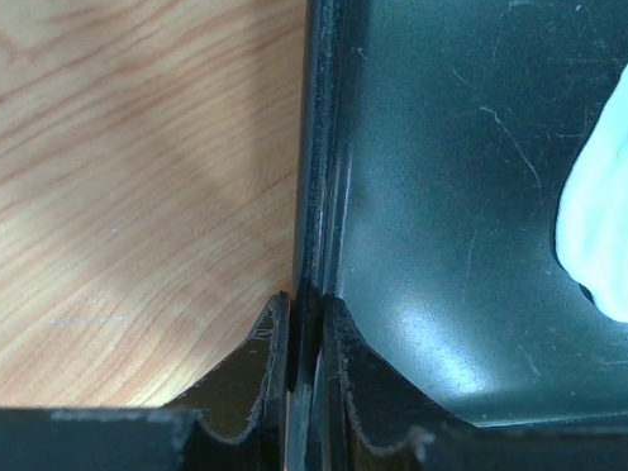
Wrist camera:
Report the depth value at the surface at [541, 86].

5.3 in

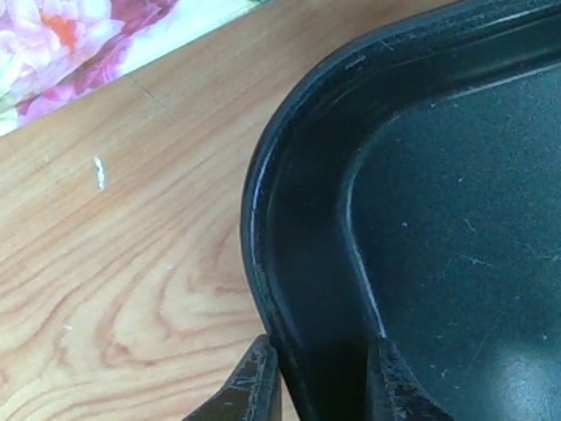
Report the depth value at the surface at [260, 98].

5.7 in

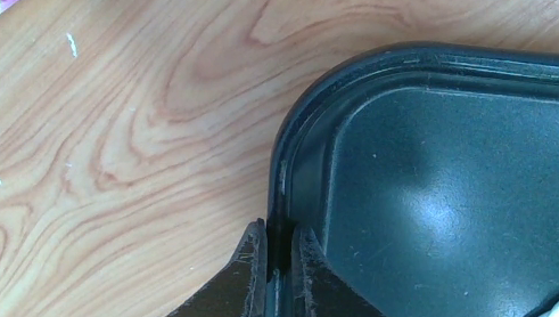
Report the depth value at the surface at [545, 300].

6.2 in

